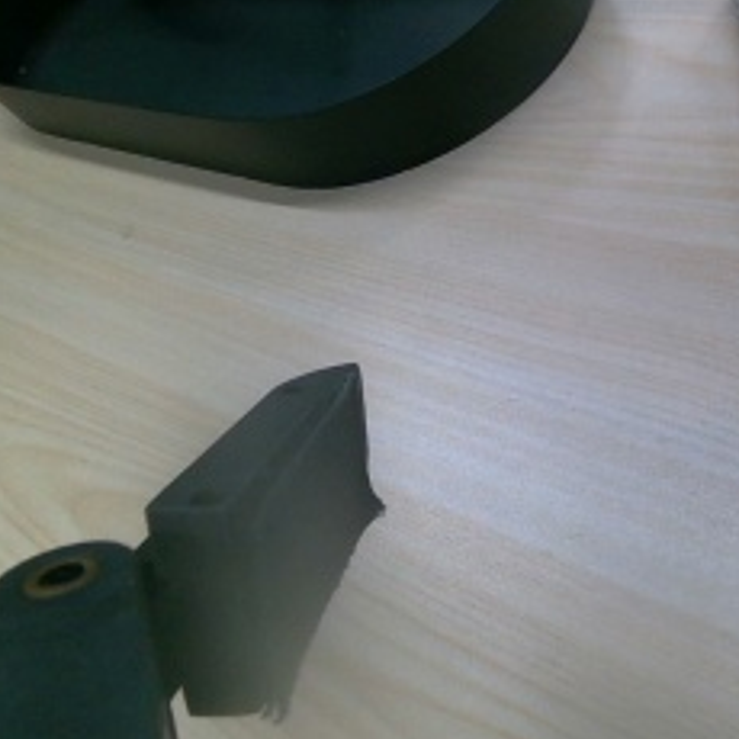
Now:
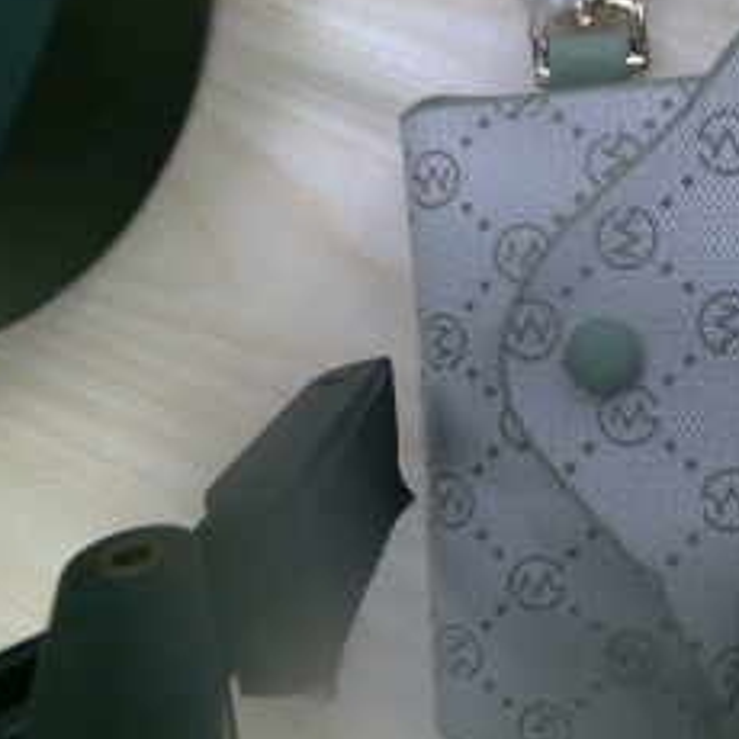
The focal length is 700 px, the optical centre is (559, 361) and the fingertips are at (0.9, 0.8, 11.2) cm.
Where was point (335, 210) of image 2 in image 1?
[674, 49]
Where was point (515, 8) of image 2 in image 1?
out of view
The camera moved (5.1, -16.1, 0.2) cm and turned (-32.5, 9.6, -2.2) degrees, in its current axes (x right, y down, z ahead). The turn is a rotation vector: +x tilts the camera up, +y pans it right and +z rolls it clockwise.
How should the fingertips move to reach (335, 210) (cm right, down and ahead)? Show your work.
In image 1: (674, 49)
Lens distortion: small
Without the rotation = (674, 49) rotated by (32.5, -9.6, 2.2) degrees = (617, -671)
Parallax in y = -671 − 210 = -881 px
Pixels from centre = -671 − 361 = -1032 px
Depth = (focal length × move down − pixels from centre × move ahead) / parallax = (700 × (-16.1) − (-1032) × 0.2) / (-881) = (-11270 − (-206.4)) / (-881) = -11063.6 / (-881) = 12.6 cm
Right of the camera = (x − centre x) × depth / focal length = (335 − 559) × 12.6 / 700 = -4.0 cm
Down from the camera = (y − centre y) × depth / focal length = (210 − 361) × 12.6 / 700 = -2.7 cm
Offset = (right, down, depth) − fingertips = (-4.0, -2.7, 12.6) − (0.9, 0.8, 11.2) = (-4.9, -3.5, 1.4) cm
If I closed now, would that point be between the fingertips? no
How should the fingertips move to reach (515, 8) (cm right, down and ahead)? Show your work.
In image 1: out of view, so can't triangulate
Depth ≈ 11.9 cm
Right of the camera = (x − centre x) × depth / focal length = (515 − 559) × 11.9 / 700 = -0.7 cm
Down from the camera = (y − centre y) × depth / focal length = (8 − 361) × 11.9 / 700 = -6.0 cm
Offset = (right, down, depth) − fingertips = (-0.7, -6.0, 11.9) − (0.9, 0.8, 11.2) = (-1.6, -6.8, 0.7) cm
If I closed now, would that point be between the fingertips? no
